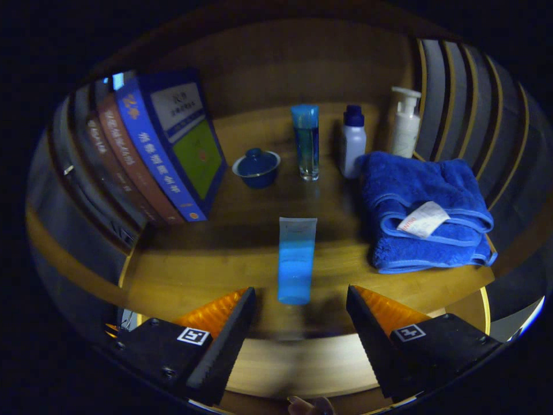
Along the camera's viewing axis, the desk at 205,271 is 21cm out.
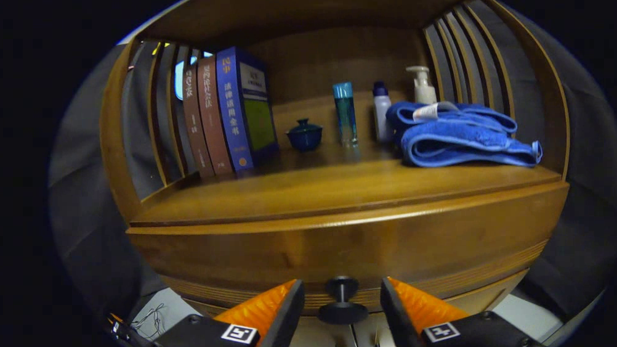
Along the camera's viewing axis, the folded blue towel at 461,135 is 16cm out.
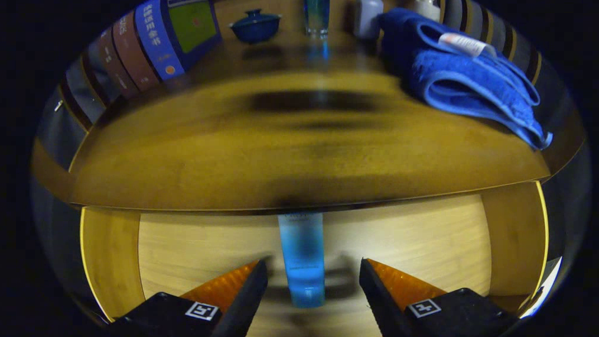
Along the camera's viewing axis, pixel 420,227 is 17cm out.
